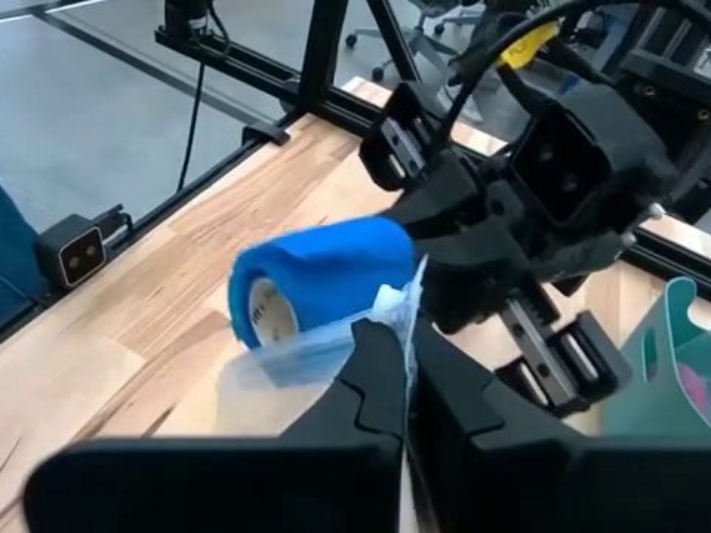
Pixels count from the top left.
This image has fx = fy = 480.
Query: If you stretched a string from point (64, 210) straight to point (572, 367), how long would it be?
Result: 63.4 inches
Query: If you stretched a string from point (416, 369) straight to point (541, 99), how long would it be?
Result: 7.2 inches
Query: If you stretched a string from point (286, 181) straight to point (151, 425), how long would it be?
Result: 13.5 inches
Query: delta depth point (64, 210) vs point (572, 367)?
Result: 49.2 inches
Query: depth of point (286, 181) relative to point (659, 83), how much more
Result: 14.4 inches
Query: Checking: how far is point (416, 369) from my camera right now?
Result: 3.3 inches
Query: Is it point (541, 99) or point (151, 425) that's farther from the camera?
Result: point (151, 425)
